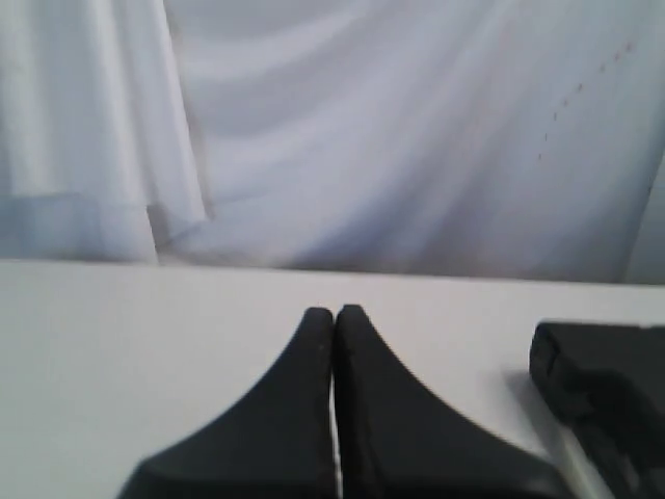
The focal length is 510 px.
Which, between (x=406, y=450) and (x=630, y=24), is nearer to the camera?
(x=406, y=450)

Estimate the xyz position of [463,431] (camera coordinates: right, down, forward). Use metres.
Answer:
(0.017, 0.027, 0.067)

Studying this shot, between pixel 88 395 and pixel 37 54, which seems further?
pixel 37 54

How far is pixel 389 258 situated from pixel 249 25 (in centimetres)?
43.3

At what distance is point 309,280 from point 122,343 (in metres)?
0.255

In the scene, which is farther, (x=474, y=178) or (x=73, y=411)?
(x=474, y=178)

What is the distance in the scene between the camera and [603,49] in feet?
2.478

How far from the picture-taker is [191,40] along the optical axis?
2.532 feet

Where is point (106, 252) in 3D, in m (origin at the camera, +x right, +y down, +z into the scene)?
(-0.367, 0.042, 0.842)

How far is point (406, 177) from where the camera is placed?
32.69 inches

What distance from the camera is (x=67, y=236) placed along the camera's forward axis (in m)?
0.840

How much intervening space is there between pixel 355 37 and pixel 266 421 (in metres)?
0.756

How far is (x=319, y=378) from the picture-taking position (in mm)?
83

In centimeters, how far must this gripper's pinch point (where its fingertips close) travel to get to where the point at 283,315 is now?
50.5

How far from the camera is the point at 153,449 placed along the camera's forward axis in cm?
41.1

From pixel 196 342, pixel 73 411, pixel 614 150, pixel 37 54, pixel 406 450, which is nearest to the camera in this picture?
pixel 406 450

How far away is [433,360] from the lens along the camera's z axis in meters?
0.533

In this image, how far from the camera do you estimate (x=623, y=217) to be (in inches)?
32.83

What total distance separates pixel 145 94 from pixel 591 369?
0.692m

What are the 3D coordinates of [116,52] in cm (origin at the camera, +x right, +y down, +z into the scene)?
(-31.0, -25.2, 74.8)

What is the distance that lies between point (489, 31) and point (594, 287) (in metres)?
0.388

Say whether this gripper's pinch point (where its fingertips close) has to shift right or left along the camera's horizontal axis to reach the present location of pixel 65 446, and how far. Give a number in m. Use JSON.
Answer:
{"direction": "left", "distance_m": 0.213}

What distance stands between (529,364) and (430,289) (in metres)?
0.199

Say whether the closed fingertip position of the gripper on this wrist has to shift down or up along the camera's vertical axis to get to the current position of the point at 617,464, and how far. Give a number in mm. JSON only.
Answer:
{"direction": "down", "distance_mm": 130}

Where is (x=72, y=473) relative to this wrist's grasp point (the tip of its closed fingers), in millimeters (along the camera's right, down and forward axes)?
(-195, 153, 268)

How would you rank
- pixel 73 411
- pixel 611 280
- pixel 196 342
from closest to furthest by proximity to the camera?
pixel 73 411 → pixel 196 342 → pixel 611 280

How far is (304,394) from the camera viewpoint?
7.8cm
